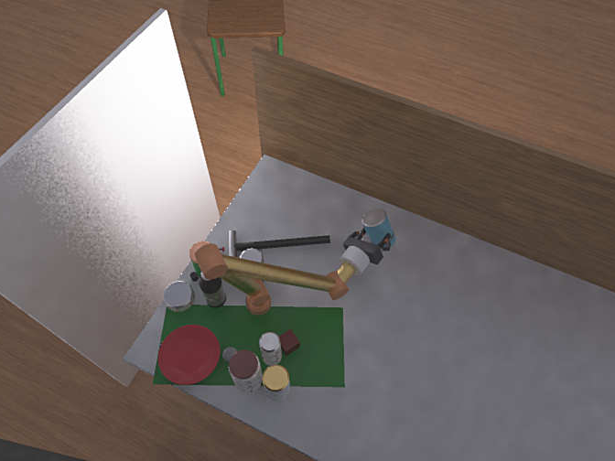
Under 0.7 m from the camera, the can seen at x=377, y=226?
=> no
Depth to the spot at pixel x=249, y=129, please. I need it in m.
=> about 2.9 m
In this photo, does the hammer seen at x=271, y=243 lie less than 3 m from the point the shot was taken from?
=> yes
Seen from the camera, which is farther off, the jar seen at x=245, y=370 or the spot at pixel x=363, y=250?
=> the spot at pixel x=363, y=250
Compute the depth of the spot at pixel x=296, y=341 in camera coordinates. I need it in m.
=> about 1.3 m
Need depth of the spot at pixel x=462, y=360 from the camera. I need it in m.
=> about 1.3 m
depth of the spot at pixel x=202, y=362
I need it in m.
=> about 1.3 m
